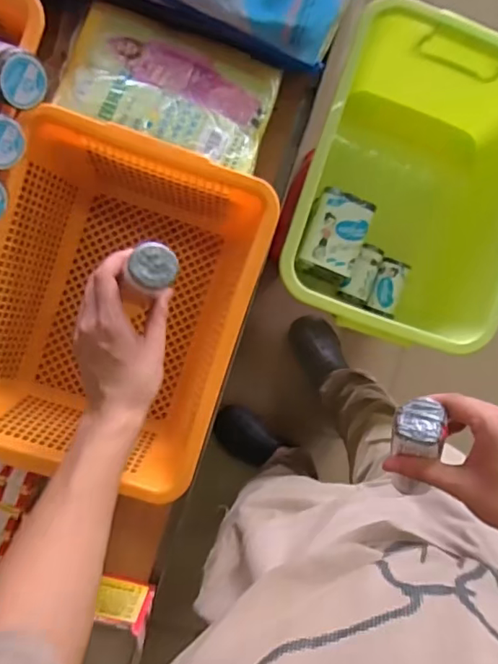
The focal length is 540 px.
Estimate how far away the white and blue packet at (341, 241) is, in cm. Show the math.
Endpoints: (350, 193), (319, 278)
Actual span ≈ 17.0 cm
Span in the image = √((350 - 319)² + (278 - 193)²) = 90 px
Depth = focal length · actual span / span in the image = 540 · 17.0 / 90 = 102.0 cm
